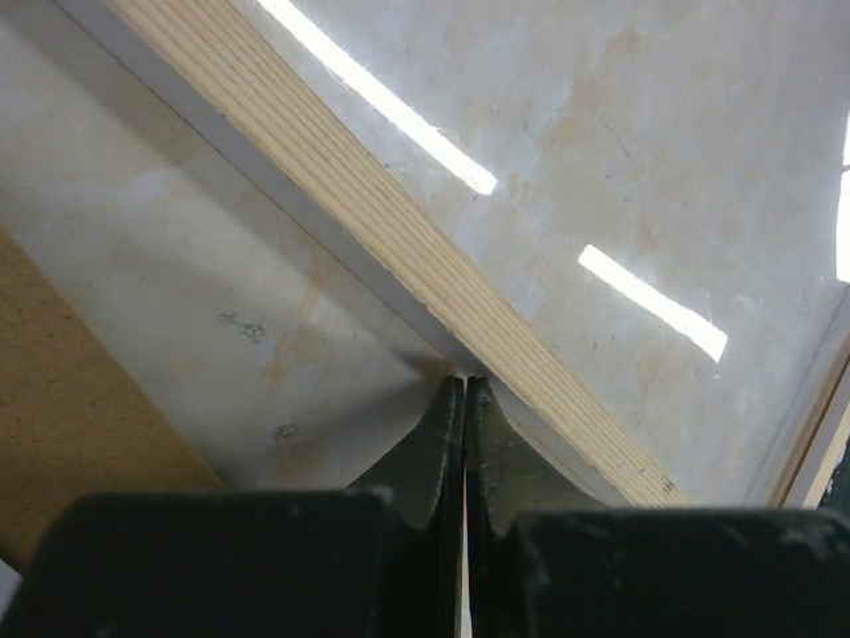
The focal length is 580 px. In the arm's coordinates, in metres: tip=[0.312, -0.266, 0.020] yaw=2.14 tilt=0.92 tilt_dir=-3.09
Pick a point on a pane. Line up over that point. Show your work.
Pane: pixel (658, 172)
Spot straight below the gripper: (455, 389)
Error right in the picture ≈ 0.080 m
Error up in the picture ≈ 0.064 m
Picture right, in the arm's axes = (cos(yaw), sin(yaw)) = (cos(2.14), sin(2.14)) = (-0.539, 0.842)
Picture up, in the arm's axes = (-sin(yaw), cos(yaw)) = (-0.842, -0.539)
Move = error right · picture right + error up · picture up = 0.080 · (-0.539, 0.842) + 0.064 · (-0.842, -0.539) = (-0.097, 0.033) m
New position = tip + move = (0.312, -0.266) + (-0.097, 0.033) = (0.215, -0.233) m
Distance to move = √((-0.097)² + 0.033²) = 0.102 m
Already lined up (within 0.02 m)? 0.102 ≥ 0.02, so no
